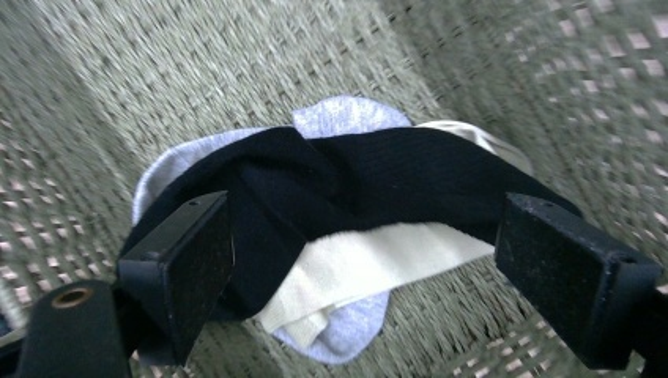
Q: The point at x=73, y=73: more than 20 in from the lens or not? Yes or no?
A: No.
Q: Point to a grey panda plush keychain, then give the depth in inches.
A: Grey panda plush keychain not found.
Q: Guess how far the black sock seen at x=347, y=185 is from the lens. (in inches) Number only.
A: 6.7
